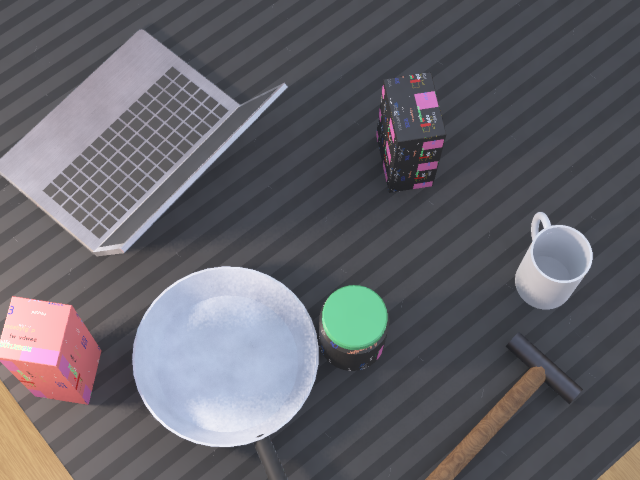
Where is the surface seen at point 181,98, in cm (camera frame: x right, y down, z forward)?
(-20.0, -20.5, 156.1)

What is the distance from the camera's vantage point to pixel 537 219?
4.715ft

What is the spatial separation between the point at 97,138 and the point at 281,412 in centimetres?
47.7

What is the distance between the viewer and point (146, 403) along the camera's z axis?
4.475ft

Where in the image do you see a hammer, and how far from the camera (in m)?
(509, 405), 1.389 m

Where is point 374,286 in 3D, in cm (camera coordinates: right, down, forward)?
(7.4, 6.4, 147.3)

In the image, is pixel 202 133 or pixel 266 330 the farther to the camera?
pixel 202 133

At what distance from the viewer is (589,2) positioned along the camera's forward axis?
64.76 inches

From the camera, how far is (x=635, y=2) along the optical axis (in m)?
1.65

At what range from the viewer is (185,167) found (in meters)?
1.45

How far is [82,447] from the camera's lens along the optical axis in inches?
54.63

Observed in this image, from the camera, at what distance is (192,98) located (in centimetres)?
156.1

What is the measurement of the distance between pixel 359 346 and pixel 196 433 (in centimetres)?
23.9

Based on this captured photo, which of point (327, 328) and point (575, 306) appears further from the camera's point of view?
point (575, 306)

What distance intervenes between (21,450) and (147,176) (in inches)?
38.61

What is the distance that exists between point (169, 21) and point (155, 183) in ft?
0.90

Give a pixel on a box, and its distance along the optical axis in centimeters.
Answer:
[410,132], 138.0 centimeters

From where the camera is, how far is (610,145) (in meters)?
1.56
